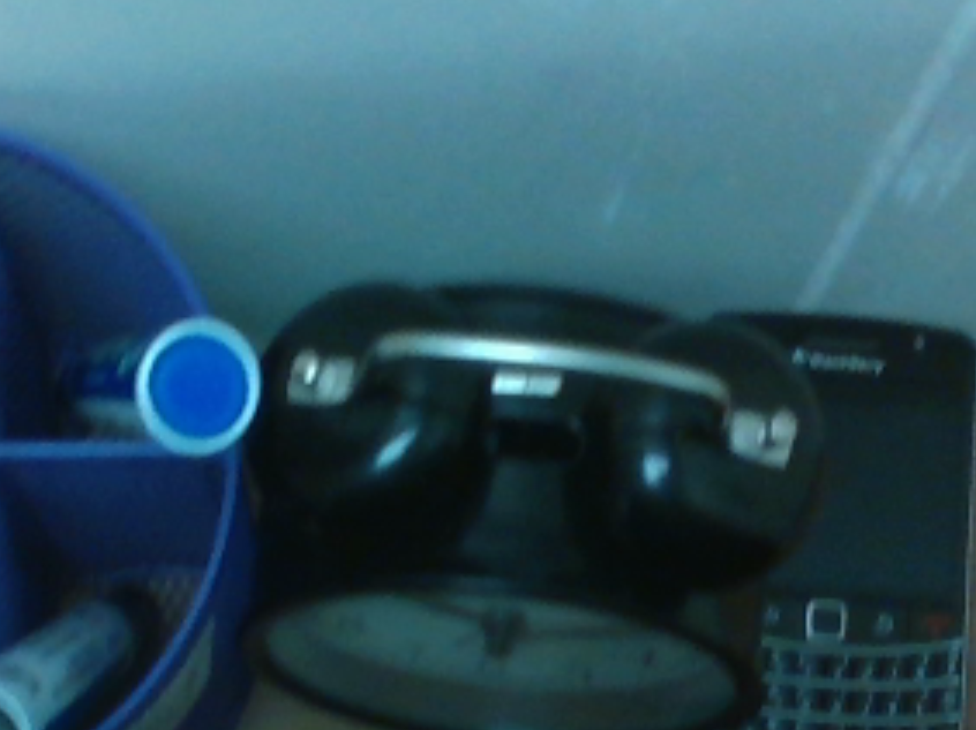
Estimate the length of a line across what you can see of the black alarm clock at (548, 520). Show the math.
Real span ≈ 8.4 cm
Opposite edges: (253, 475), (787, 557)
Apparent span = √((787 − 253)² + (557 − 475)²) = 540 px
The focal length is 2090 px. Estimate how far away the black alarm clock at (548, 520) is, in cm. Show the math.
Depth = focal length × real span / apparent span = 2090 × 8.4 / 540 = 32.5 cm
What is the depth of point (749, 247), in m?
0.425
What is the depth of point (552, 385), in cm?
31.0
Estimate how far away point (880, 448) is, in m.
0.417
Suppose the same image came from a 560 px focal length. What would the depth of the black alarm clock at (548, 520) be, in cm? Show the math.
Depth = focal length × real span / apparent span = 560 × 8.4 / 540 = 8.7 cm
